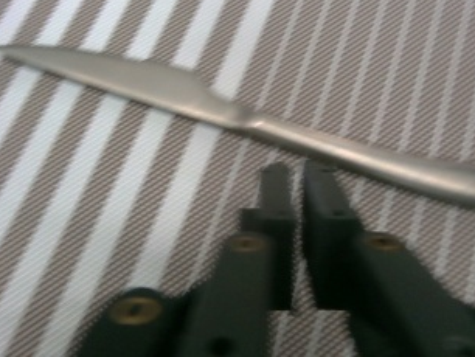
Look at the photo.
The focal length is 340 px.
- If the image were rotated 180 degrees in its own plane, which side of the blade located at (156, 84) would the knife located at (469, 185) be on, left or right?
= left
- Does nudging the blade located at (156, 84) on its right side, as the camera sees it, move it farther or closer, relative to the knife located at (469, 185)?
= farther
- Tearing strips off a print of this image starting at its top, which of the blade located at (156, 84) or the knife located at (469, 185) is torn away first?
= the blade
